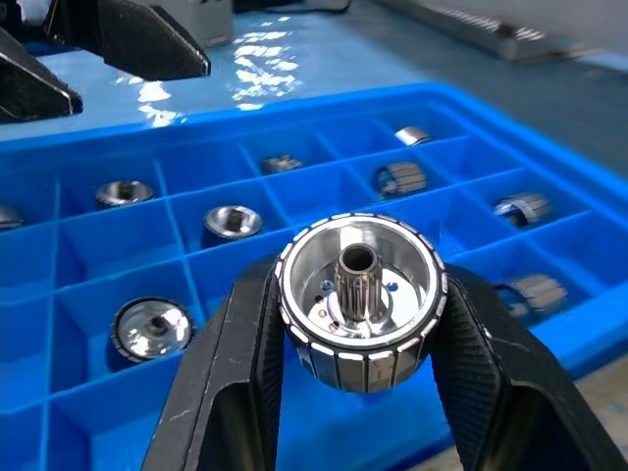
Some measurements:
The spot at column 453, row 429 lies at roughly 7.6 centimeters from the camera.
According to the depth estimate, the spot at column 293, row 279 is 8.5 centimeters from the camera.
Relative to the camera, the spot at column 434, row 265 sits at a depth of 8.1 centimeters.
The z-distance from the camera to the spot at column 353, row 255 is 8.3 centimeters.
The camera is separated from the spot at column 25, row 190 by 21.1 centimeters.
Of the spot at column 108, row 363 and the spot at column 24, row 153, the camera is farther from the spot at column 24, row 153.
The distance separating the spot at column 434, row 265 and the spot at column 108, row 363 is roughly 15.0 centimeters.
